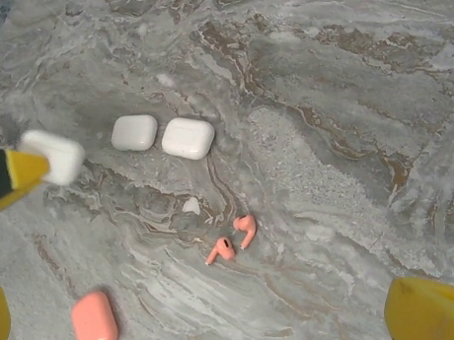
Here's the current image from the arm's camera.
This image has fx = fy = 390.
Input: What lateral offset separates the earbud at (245, 223) from the gripper's fingertips?
Output: Right: 0.047 m
Input: What's the remaining forward stroke to the earbud at (245, 223)?
Output: 0.230 m
